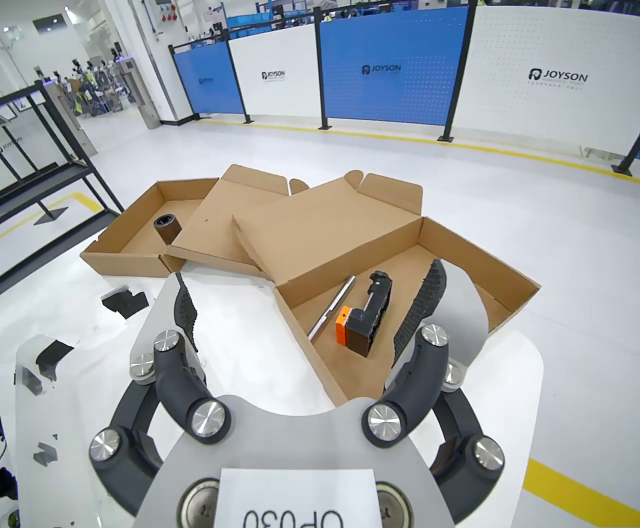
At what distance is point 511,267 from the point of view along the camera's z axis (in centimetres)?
33.7

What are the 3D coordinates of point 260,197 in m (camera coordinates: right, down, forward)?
(-0.126, -0.160, 0.629)

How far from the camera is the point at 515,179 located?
1.667 meters

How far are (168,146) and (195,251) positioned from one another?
360.3 centimetres

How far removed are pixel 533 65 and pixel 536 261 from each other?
1602 mm

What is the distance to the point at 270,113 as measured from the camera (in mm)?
3260

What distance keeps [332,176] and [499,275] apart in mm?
1860

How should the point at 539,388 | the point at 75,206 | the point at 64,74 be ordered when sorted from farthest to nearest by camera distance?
the point at 64,74
the point at 75,206
the point at 539,388

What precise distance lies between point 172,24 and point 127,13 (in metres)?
0.636

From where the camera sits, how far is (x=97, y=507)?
256 millimetres

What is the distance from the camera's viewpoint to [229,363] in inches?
14.37

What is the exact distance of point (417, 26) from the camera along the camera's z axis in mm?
1840

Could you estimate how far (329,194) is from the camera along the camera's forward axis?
588 mm

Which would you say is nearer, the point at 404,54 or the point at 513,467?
the point at 513,467

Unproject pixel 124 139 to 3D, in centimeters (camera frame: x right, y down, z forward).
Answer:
(-302.2, -200.4, 386.3)

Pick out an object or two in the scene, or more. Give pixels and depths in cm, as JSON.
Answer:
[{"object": "black cylinder", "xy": [166, 227], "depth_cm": 53.0}, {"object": "thin metal rod", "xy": [331, 306], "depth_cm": 39.7}]

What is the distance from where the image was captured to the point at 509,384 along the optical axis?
11.63 inches

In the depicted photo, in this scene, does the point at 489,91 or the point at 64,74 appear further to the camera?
the point at 64,74
